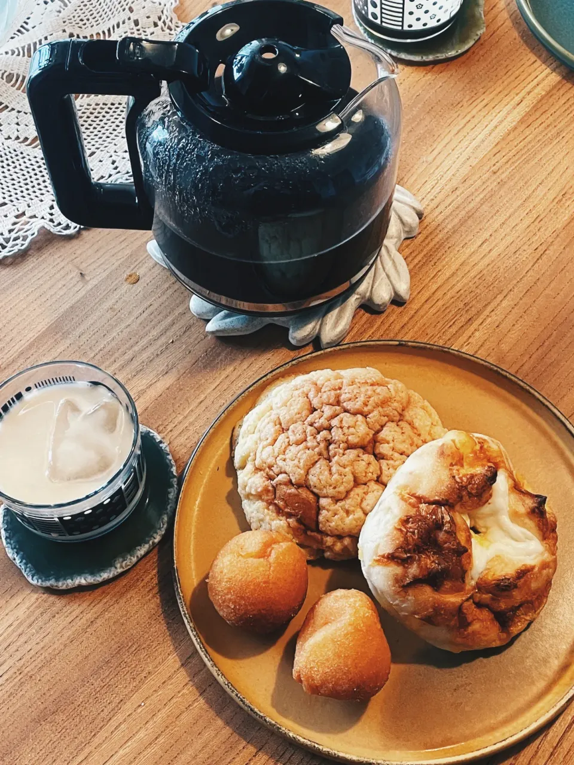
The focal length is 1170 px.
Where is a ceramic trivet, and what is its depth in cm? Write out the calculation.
Pixel: (333, 312)
Edges: (207, 333), (416, 232)
Apparent size = sqrt((416 - 207)^2 + (333 - 232)^2) = 232 px
True size ≈ 13.5 cm
Depth = focal length * true size / apparent size = 1170 * 13.5 / 232 = 68.1 cm
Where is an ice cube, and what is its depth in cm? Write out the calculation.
Pixel: (82, 441)
Edges: (59, 482), (106, 399)
Apparent size = sqrt((106 - 59)^2 + (482 - 399)^2) = 95 px
True size ≈ 4.7 cm
Depth = focal length * true size / apparent size = 1170 * 4.7 / 95 = 57.9 cm
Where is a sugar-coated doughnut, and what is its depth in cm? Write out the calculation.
Pixel: (342, 648)
Edges: (341, 699), (344, 590)
Apparent size = sqrt((344 - 341)^2 + (699 - 590)^2) = 109 px
True size ≈ 5.0 cm
Depth = focal length * true size / apparent size = 1170 * 5.0 / 109 = 53.7 cm
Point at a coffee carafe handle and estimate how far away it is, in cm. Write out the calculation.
Pixel: (64, 125)
Edges: (78, 223), (119, 40)
Apparent size = sqrt((119 - 78)^2 + (223 - 40)^2) = 188 px
True size ≈ 8.9 cm
Depth = focal length * true size / apparent size = 1170 * 8.9 / 188 = 55.4 cm
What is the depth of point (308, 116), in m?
0.563
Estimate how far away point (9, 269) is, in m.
0.717
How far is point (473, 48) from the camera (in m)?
0.805
